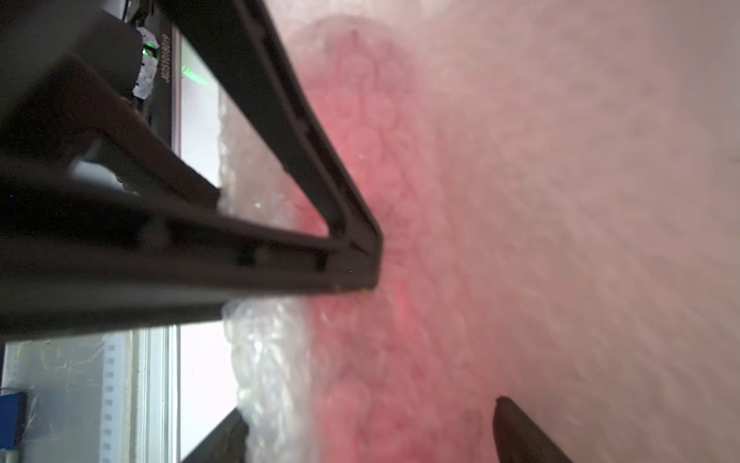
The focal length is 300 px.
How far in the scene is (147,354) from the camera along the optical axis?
24.3 cm

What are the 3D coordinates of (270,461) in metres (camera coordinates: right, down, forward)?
(-0.025, 0.054, 0.075)

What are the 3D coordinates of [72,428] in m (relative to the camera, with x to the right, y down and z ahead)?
(-0.300, 0.186, 0.306)

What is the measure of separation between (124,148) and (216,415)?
164 mm

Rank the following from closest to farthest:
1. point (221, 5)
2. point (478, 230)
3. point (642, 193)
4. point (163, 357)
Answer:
1. point (221, 5)
2. point (642, 193)
3. point (478, 230)
4. point (163, 357)

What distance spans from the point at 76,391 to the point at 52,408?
0.076 meters

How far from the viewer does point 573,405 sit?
0.090 metres

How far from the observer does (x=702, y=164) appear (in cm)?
8.2

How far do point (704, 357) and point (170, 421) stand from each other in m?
0.285

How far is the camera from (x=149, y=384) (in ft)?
0.772

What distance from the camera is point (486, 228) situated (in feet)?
0.368

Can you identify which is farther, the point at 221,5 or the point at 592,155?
the point at 592,155

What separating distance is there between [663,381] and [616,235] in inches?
1.57

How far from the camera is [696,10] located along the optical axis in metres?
0.087

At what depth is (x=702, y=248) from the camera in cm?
7.9

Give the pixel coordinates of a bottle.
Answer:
(395, 172)

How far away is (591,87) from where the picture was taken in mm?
99

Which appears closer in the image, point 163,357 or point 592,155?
point 592,155
